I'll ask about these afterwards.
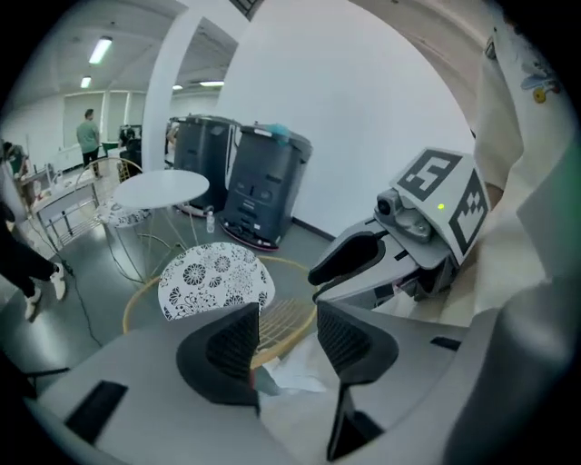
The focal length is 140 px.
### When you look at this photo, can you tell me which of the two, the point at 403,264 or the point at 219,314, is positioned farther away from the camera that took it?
point at 403,264

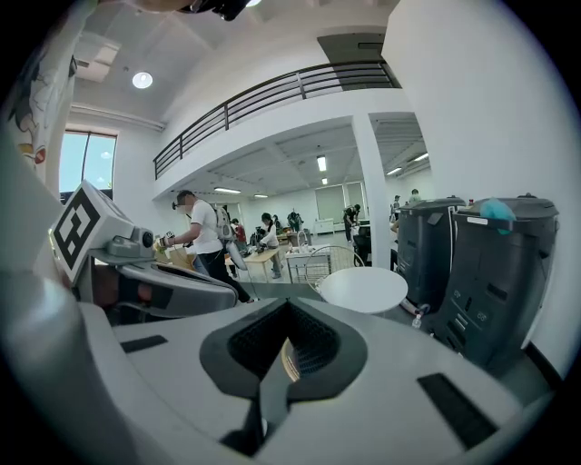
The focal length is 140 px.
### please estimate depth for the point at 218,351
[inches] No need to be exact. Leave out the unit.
2

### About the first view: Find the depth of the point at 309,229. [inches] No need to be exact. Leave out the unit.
69

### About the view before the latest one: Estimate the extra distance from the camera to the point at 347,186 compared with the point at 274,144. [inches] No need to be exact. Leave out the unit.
21

